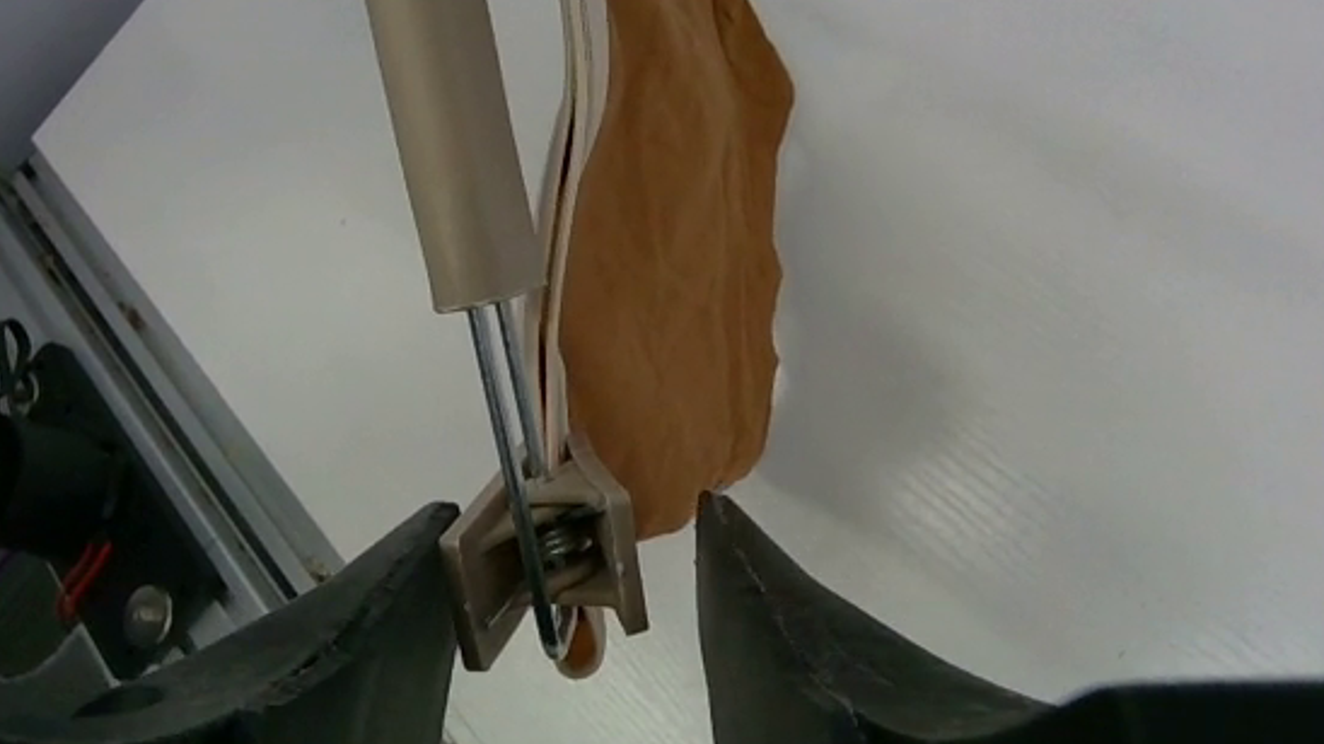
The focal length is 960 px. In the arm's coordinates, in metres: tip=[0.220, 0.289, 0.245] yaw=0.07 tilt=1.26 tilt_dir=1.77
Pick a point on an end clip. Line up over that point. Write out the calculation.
End clip: pixel (554, 556)
Spot straight below the gripper: (577, 519)
Gap right in the picture ≈ -0.001 m
Gap up in the picture ≈ -0.007 m
Picture right, in the arm's axes = (cos(yaw), sin(yaw)) = (cos(0.07), sin(0.07)) = (0.998, 0.070)
Picture up, in the arm's axes = (-sin(yaw), cos(yaw)) = (-0.070, 0.998)
Move = gap right × picture right + gap up × picture up = -0.001 × (0.998, 0.070) + (-0.007) × (-0.070, 0.998) = (-0.001, -0.007) m
Goal = tip + move = (0.220, 0.289) + (-0.001, -0.007) = (0.219, 0.282) m
Length of the move = √((-0.001)² + (-0.007)²) = 0.007 m
Lined up before the move (within 0.02 m)? 0.007 < 0.02, so yes
